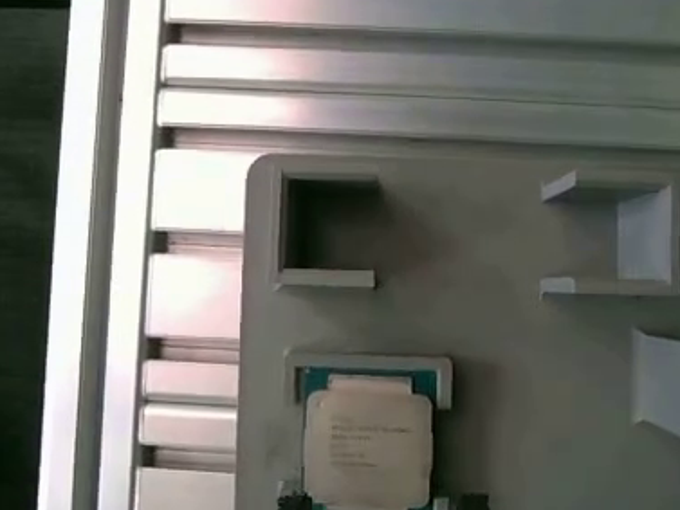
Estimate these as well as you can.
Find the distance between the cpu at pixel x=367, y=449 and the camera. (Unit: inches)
About 9.5 in
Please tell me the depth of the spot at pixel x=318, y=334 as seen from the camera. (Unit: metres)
About 0.260 m
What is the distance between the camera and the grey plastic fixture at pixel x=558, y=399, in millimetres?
About 257 mm
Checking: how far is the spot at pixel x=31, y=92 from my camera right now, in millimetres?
About 1137 mm
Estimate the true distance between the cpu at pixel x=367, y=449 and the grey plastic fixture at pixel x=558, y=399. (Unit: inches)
About 2.8 in
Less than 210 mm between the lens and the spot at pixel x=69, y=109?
No
